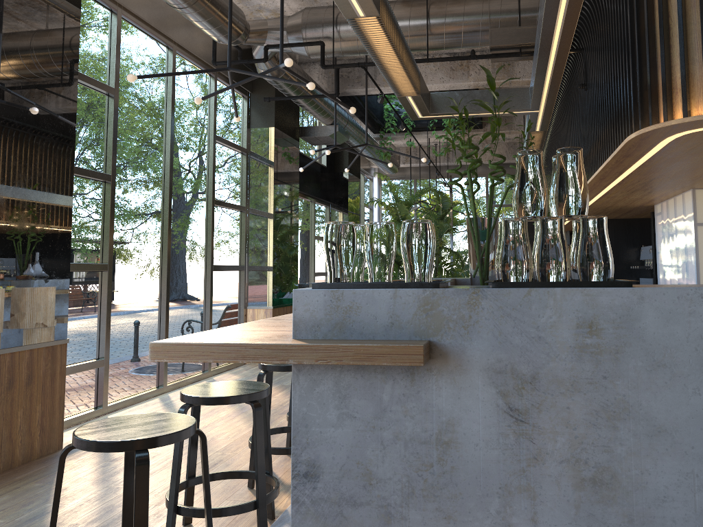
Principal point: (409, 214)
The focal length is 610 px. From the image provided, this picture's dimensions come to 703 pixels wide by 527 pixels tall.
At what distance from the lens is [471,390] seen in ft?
5.76

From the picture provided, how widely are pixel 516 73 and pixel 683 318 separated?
754cm

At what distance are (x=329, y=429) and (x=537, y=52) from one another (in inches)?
81.7

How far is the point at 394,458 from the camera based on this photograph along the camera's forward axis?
177cm

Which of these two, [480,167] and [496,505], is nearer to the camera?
[496,505]

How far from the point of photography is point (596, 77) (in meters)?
5.15

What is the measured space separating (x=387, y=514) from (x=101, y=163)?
192 inches

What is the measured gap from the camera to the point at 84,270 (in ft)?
17.1

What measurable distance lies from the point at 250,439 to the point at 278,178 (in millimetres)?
5358

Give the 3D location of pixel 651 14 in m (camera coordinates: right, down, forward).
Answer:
(1.40, -1.17, 3.54)

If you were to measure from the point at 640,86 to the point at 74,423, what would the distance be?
504 centimetres

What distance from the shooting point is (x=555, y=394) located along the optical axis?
5.64ft

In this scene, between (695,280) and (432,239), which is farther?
(695,280)

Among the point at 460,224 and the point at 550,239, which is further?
the point at 460,224

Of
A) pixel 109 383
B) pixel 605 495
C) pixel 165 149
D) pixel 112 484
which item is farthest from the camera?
pixel 165 149

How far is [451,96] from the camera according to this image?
13.6 ft

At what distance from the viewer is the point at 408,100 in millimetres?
4177

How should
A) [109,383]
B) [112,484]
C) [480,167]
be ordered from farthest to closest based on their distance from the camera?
1. [480,167]
2. [109,383]
3. [112,484]

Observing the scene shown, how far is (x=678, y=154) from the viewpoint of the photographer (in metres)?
4.15

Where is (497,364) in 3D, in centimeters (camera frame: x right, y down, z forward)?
(25, 43, 175)

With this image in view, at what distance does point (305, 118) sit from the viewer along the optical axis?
11009mm

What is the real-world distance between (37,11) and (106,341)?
9.32 feet

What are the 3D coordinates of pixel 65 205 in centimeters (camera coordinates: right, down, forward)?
(-253, -7, 447)
